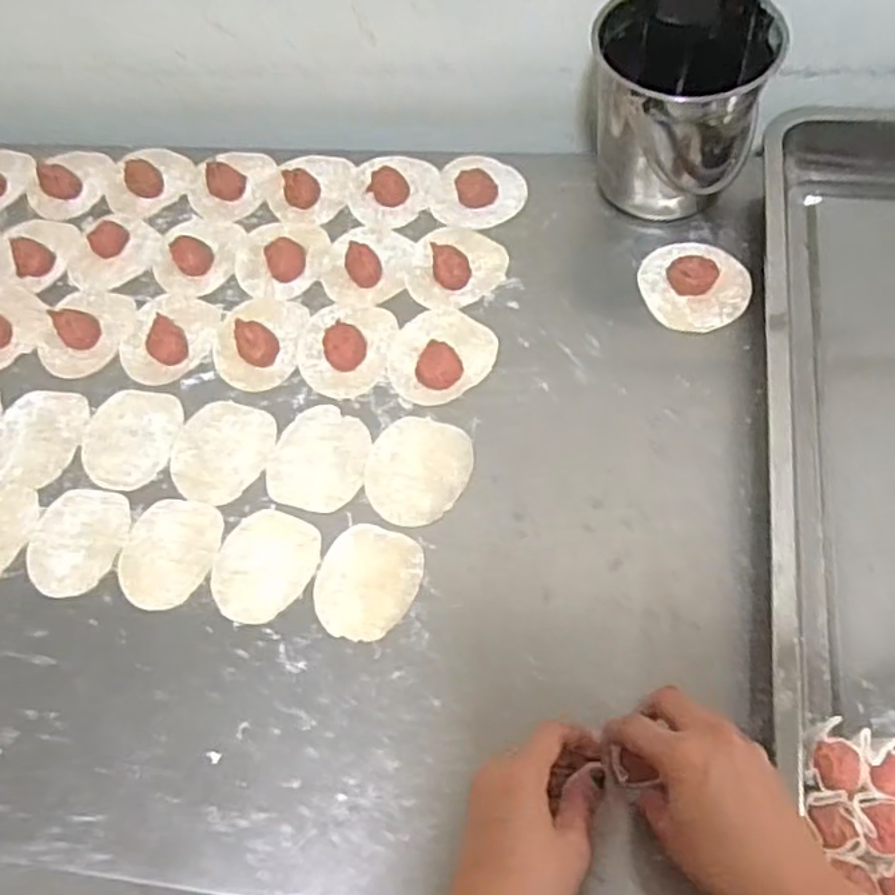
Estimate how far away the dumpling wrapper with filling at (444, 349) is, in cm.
60.9
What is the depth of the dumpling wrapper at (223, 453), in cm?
59.7
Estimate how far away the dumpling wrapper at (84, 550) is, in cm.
57.3
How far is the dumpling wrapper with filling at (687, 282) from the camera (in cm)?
61.3
